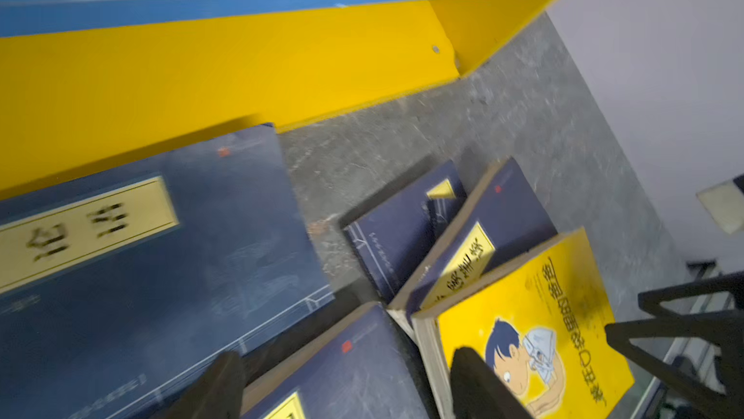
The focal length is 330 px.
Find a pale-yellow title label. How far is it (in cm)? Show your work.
Position in the image: (37, 246)
Edge pixels: (56, 208), (76, 263)
Span in pixels = sqrt((76 - 56)**2 + (263 - 208)**2) = 59 px
Real span ~ 3.0 cm
Depth = focal length * real span / span in pixels = 330 * 3.0 / 59 = 16.8 cm
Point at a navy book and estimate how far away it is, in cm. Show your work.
Position in the image: (91, 284)
Edge pixels: (83, 177), (163, 405)
Span in pixels = sqrt((163 - 83)**2 + (405 - 177)**2) = 242 px
Real span ~ 12.8 cm
Depth = focal length * real span / span in pixels = 330 * 12.8 / 242 = 17.5 cm
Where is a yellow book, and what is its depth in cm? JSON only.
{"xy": [534, 313], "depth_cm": 25.4}
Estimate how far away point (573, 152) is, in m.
0.45
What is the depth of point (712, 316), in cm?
18.2
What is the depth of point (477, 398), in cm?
7.7
